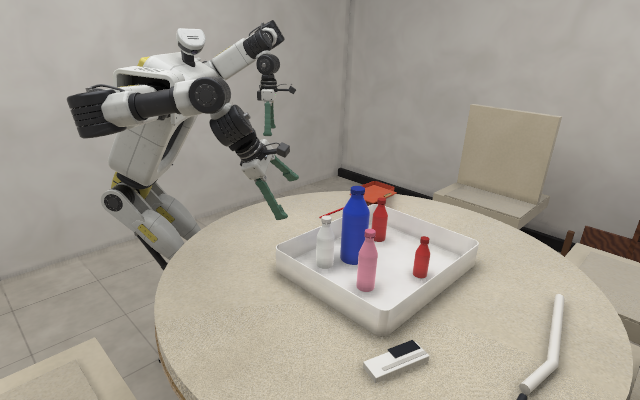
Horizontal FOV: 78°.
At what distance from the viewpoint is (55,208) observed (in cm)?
258.5

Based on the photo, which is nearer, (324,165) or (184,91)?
(184,91)

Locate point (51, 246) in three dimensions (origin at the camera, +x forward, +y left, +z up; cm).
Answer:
(263.5, 179.1, -31.0)

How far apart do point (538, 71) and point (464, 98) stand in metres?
0.589

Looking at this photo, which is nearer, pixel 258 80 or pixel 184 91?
pixel 184 91

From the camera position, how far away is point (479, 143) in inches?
103.67

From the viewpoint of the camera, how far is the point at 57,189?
8.402ft

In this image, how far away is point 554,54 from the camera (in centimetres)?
280.1

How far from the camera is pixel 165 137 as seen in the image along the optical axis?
1.428 metres

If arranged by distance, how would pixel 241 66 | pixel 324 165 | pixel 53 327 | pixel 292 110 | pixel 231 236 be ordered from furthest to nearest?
pixel 324 165 > pixel 292 110 > pixel 53 327 > pixel 241 66 > pixel 231 236

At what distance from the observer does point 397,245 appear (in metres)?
1.507

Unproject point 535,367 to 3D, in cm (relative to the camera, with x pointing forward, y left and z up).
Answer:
(96.9, -52.9, -41.1)

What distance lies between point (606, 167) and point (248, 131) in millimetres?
2853

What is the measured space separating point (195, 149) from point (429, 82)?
211.0cm

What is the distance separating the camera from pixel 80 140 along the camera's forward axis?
2572 mm

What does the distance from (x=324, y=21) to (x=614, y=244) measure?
9.669 ft

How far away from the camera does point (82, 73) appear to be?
247.1 cm

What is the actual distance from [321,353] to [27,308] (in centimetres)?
210.3

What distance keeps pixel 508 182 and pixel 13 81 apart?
3034mm

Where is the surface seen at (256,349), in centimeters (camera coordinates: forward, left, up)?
(99.6, 16.0, -37.7)

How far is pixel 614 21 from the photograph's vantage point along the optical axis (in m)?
2.525

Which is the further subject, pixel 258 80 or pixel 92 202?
pixel 258 80

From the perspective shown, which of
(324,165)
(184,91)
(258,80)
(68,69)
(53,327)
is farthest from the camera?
(324,165)
